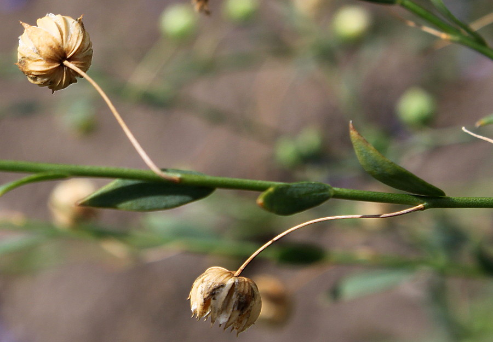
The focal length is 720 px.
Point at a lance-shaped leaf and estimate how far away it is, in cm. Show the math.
Pixel: (145, 195)
Opposite edges: (79, 203), (213, 190)
Size in the image = √((213 - 79)² + (203 - 190)²) = 135 px
Actual size ≈ 1.2 cm
Depth = focal length · actual size / size in the image = 720 · 1.2 / 135 = 6.4 cm
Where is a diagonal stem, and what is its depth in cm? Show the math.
Pixel: (320, 220)
Opposite edges: (234, 273), (422, 204)
Size in the image = √((422 - 234)² + (273 - 204)²) = 200 px
Actual size ≈ 1.7 cm
Depth = focal length · actual size / size in the image = 720 · 1.7 / 200 = 6.1 cm
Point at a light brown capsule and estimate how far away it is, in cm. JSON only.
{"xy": [54, 51], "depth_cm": 6.1}
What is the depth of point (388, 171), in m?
0.06
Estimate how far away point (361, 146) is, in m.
0.06
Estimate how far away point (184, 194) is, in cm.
6.3
